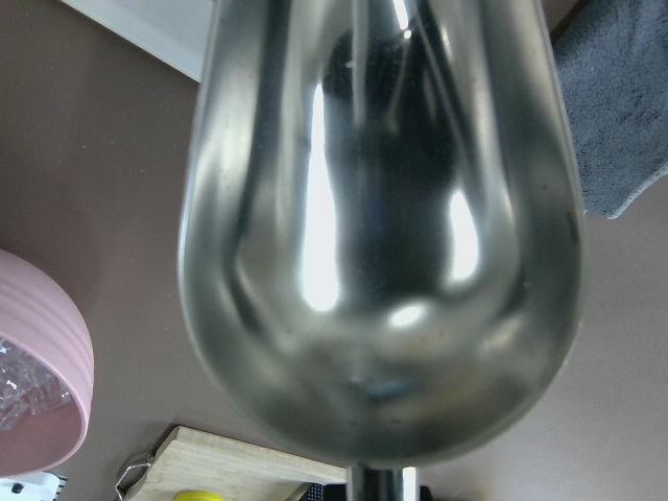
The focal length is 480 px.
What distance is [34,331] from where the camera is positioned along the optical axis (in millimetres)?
281

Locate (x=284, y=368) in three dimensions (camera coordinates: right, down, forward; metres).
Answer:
(-0.014, 0.034, 0.137)

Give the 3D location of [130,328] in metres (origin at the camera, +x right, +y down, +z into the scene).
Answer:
(-0.168, 0.065, 0.397)

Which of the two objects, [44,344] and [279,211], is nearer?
[279,211]

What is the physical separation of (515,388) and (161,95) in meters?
0.24

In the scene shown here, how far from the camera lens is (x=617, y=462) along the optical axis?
0.59 metres

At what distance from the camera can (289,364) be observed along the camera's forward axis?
0.452 ft

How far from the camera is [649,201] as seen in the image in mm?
339

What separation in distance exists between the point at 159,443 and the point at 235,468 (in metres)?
0.09

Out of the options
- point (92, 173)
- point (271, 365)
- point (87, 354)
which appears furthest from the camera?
point (87, 354)

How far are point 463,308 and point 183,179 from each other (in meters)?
0.22

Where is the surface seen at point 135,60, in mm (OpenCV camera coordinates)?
(-109, -103, 263)

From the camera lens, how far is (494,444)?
0.54 metres

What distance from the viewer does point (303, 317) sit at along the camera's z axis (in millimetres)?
149

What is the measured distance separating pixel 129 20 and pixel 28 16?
5.2 cm

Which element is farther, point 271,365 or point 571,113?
point 571,113

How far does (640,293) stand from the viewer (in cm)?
39.8

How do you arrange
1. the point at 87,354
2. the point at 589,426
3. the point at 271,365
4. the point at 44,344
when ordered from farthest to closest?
1. the point at 589,426
2. the point at 87,354
3. the point at 44,344
4. the point at 271,365

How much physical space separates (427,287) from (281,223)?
0.174ft

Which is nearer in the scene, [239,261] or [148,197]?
[239,261]

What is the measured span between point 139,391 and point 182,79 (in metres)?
0.31

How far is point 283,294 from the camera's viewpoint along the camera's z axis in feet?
0.50

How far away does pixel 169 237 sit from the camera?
13.37 inches
